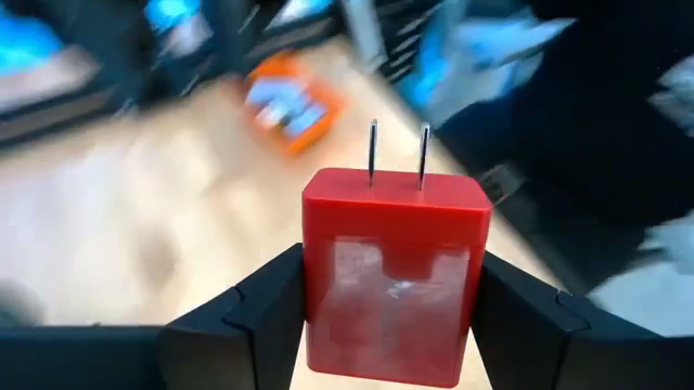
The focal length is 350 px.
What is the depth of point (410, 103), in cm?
64.2
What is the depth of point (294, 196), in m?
0.524
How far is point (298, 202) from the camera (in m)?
0.521
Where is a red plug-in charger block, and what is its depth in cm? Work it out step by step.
Pixel: (396, 232)
Edges: (304, 241), (481, 262)
Apparent span = √((481 − 304)² + (262 − 241)²) = 178 px
Physical span ≈ 4.4 cm
Depth = focal length × physical span ÷ apparent span = 350 × 4.4 ÷ 178 = 8.7 cm
